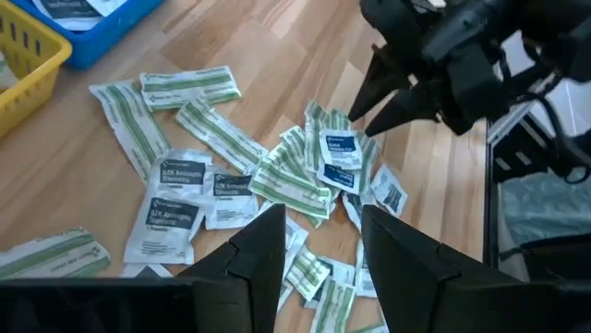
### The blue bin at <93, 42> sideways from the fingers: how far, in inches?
5.7 in left or so.

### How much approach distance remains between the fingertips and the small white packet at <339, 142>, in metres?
0.230 m.

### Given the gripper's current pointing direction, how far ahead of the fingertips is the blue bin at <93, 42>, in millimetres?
About 114 mm along the axis.

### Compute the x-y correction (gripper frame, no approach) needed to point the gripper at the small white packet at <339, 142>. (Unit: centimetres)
Shift 3.6 cm right and 3.2 cm down.

